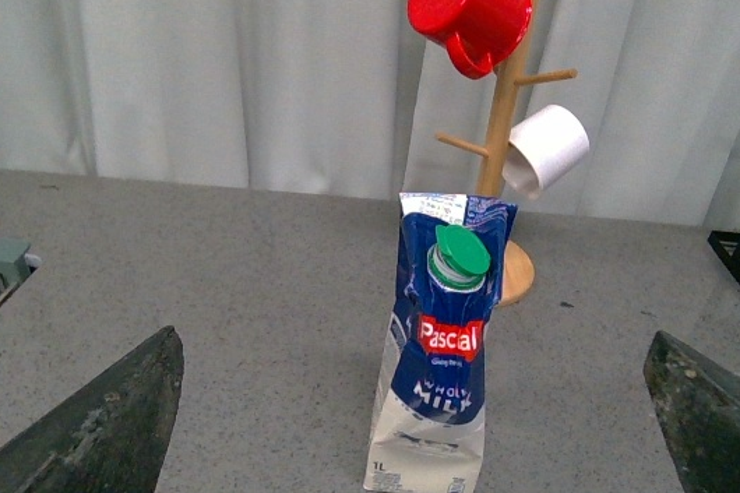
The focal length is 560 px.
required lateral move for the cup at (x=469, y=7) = right
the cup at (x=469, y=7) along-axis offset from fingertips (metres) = 0.347
